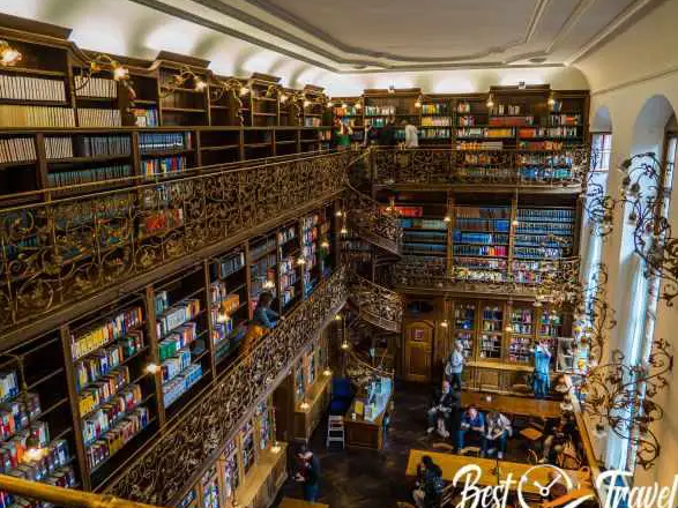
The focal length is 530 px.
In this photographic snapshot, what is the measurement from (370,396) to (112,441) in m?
6.12

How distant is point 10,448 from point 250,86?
6.53 m

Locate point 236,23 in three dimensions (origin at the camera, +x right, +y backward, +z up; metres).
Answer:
(-1.32, -6.76, 2.96)

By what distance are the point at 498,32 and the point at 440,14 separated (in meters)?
1.68

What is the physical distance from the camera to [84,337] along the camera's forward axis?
4.49m

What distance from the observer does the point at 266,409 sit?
9001mm

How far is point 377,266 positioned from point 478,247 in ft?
7.80

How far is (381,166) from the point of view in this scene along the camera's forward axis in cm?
1172

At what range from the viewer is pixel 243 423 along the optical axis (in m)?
6.28

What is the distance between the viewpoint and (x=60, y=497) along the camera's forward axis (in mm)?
1137

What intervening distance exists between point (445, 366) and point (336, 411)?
117 inches

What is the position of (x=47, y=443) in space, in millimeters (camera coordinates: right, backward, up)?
(-2261, -4124, -1475)

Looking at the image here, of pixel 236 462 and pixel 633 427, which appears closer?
pixel 633 427

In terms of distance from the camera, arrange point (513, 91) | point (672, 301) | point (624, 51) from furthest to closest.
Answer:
point (513, 91)
point (624, 51)
point (672, 301)

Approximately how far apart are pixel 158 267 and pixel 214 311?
6.28 ft

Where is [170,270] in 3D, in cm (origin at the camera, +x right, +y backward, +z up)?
(-161, -506, -16)

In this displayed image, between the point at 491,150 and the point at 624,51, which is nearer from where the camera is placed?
the point at 624,51

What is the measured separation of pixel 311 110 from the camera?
11998 millimetres

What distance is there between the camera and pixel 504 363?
40.9ft

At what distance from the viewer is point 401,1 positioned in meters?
5.87

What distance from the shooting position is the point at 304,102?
36.2 ft

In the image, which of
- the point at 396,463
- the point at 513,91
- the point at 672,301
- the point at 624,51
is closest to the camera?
the point at 672,301

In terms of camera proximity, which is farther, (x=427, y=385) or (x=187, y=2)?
(x=427, y=385)
